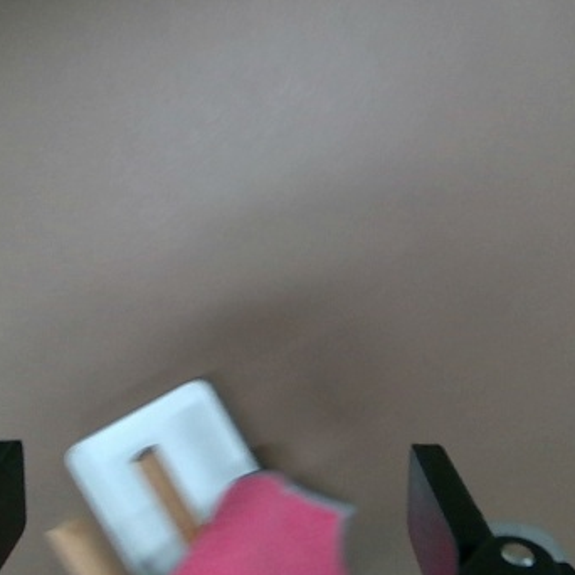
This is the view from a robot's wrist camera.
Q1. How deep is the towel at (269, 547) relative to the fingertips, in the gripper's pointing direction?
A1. 19.7 centimetres

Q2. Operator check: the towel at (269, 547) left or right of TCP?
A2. right

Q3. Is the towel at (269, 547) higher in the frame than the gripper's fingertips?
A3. no

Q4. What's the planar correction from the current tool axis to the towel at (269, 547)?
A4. right by 1.4 centimetres / down by 15.0 centimetres

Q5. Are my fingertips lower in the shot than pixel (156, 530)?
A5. no

